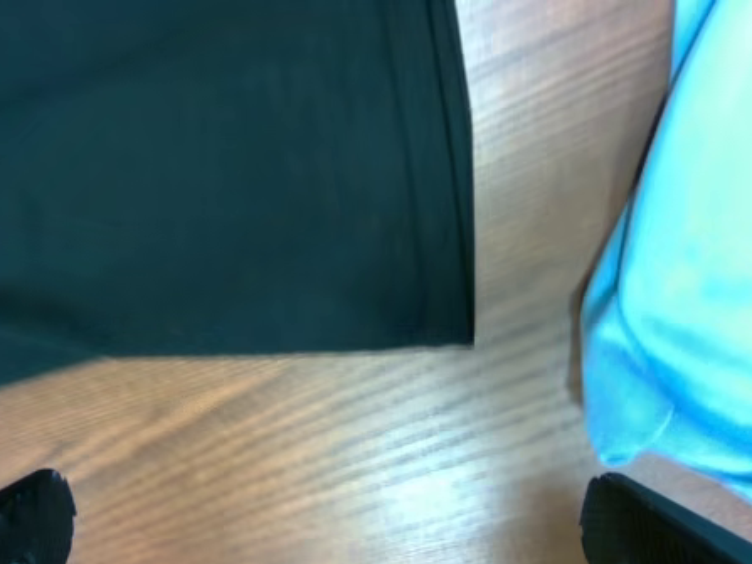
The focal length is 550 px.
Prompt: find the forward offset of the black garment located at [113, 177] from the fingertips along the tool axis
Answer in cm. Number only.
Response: 19.6

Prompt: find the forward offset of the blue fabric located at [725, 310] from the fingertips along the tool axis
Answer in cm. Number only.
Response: 12.3

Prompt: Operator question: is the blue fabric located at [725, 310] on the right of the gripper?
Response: Yes.

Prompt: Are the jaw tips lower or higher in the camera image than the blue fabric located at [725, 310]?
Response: Lower.

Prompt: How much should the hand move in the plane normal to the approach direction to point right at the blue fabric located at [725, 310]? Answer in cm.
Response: right 15.8, down 2.2

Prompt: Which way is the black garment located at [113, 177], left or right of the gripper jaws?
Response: left

